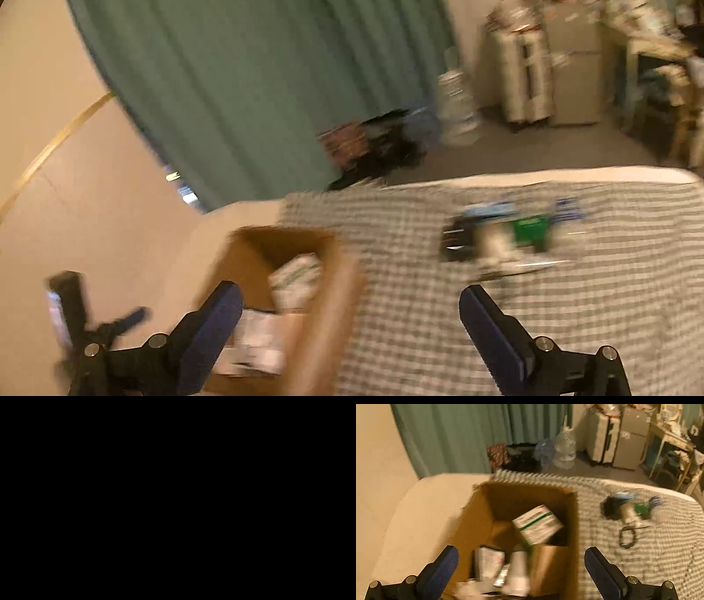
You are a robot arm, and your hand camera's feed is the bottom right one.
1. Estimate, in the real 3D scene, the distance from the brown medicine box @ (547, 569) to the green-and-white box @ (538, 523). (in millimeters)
That's roughly 97 mm.
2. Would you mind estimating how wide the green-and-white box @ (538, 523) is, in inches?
Approximately 3.4 in.
